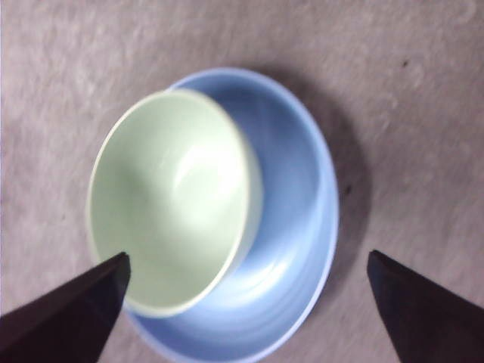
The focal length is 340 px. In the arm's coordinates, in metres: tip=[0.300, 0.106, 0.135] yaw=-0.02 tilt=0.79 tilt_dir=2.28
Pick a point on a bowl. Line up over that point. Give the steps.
Bowl: pixel (170, 200)
Where the gripper would land: (332, 257)
Offset right in the picture: about -0.139 m
Offset up in the picture: about 0.041 m
Picture right, in the arm's axes = (cos(yaw), sin(yaw)) = (cos(-0.02), sin(-0.02)) = (1.000, -0.020)
Picture up, in the arm's axes = (-sin(yaw), cos(yaw)) = (0.020, 1.000)
Move = offset right * picture right + offset up * picture up = -0.139 * (1.000, -0.020) + 0.041 * (0.020, 1.000) = (-0.138, 0.044) m
Target = tip + move = (0.300, 0.106) + (-0.138, 0.044) = (0.162, 0.150) m
Length of the move = sqrt((-0.138)^2 + 0.044^2) = 0.145 m
Lined up to begin with (within 0.02 m)? 0.145 >= 0.02, so no
